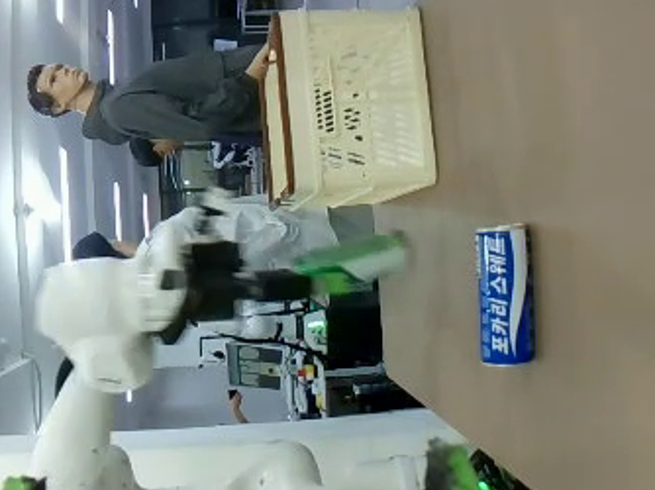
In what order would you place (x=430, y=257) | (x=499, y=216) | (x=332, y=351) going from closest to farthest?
(x=499, y=216) < (x=430, y=257) < (x=332, y=351)

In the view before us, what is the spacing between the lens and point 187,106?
2.055 m

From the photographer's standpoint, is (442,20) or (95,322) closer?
(95,322)

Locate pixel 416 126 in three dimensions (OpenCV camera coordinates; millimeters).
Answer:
(123, -162, 948)

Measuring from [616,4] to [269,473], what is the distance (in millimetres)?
927

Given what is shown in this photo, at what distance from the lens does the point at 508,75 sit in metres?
0.688

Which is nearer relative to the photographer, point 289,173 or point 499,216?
point 499,216

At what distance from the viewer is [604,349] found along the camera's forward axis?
1.756 ft

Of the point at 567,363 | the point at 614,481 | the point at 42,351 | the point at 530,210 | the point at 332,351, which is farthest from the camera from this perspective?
the point at 42,351

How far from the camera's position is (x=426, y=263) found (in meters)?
1.038

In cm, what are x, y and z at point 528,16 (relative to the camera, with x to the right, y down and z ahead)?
(19.1, -21.4, 62.0)

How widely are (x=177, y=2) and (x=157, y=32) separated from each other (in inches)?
13.81

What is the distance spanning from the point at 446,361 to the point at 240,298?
0.335 metres

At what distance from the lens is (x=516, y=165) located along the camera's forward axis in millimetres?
693

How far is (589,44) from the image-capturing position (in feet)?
1.703

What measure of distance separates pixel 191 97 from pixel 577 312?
1.687 m

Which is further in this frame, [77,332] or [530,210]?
[77,332]

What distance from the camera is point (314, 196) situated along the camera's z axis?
959 mm

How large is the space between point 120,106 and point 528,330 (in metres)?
1.718

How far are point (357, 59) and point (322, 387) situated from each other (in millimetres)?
2431

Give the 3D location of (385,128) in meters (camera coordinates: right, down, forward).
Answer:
(0.079, -0.157, 0.939)

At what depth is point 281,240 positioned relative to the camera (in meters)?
2.165

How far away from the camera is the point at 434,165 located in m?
0.953
